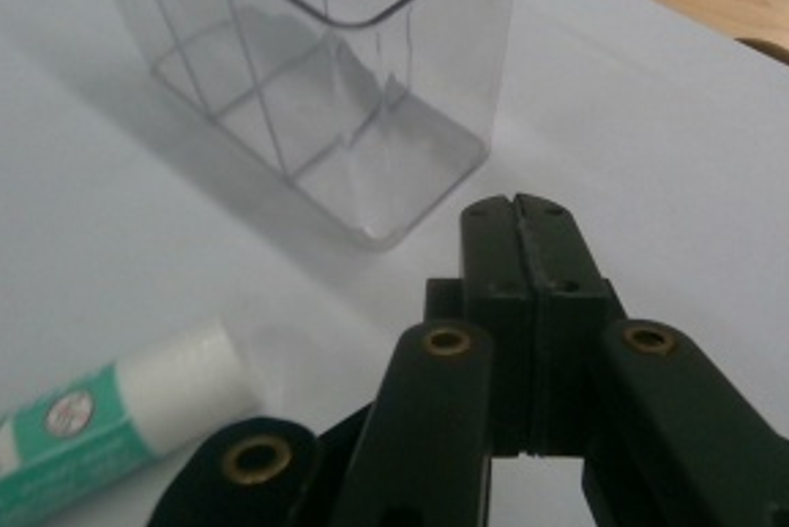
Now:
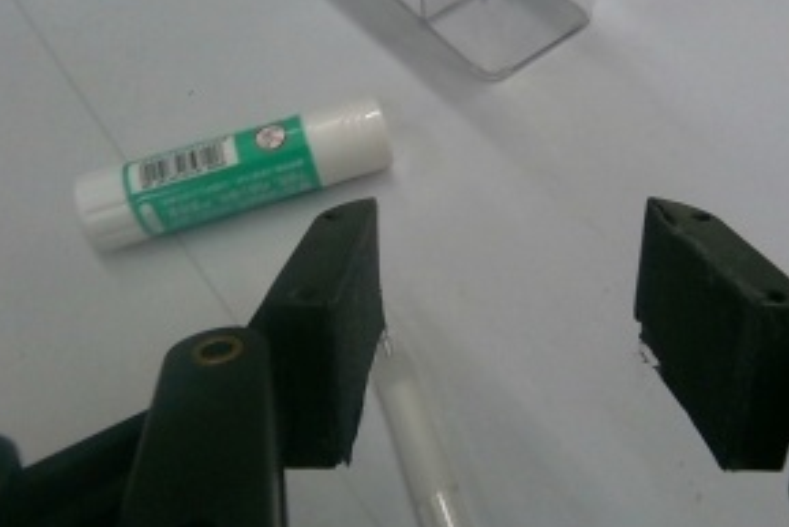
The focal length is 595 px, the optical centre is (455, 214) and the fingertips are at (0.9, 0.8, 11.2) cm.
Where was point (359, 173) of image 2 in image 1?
[212, 424]
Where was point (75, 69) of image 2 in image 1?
out of view
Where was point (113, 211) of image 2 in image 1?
out of view
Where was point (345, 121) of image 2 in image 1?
[180, 360]
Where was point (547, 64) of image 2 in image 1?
[445, 214]
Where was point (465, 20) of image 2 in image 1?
[338, 171]
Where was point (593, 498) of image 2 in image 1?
out of view
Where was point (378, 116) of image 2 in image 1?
[224, 343]
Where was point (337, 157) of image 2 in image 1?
[173, 418]
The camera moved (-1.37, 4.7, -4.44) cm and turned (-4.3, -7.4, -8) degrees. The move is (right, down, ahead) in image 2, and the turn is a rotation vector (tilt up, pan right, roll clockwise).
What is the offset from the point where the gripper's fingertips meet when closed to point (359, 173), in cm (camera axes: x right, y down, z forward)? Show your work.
Same point in image 1: (212, 424)
Lens distortion: small
With the camera's turn undone = (212, 424) rotated by (4.3, 7.4, 8) degrees = (280, 339)
Disparity in y = 339 − 173 = 166 px
Pixels from centre = 339 − 214 = 125 px
Depth = (focal length × move down − pixels from centre × move ahead) / disparity = (595 × 4.7 − 125 × (-4.44)) / 166 = (2796.5 − (-555)) / 166 = 3351.5 / 166 = 20.2 cm
Right of the camera = (x − centre x) × depth / focal length = (359 − 455) × 20.2 / 595 = -3.3 cm
Down from the camera = (y − centre y) × depth / focal length = (173 − 214) × 20.2 / 595 = -1.4 cm
From the fingertips = (right, down, depth) − fingertips = (-3.3, -1.4, 20.2) − (0.9, 0.8, 11.2) = (-4.2, -2.2, 9.0) cm
Between the fingers? no
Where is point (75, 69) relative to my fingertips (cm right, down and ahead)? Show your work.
Same point in image 1: out of view, so can't triangulate
Depth by eye ≈ 23.4 cm
Right of the camera ≈ -15.1 cm
Down from the camera ≈ -5.8 cm
From the fingertips = (right, down, depth) − fingertips = (-15.1, -5.8, 23.4) − (0.9, 0.8, 11.2) = (-16.0, -6.6, 12.2) cm
Between the fingers? no
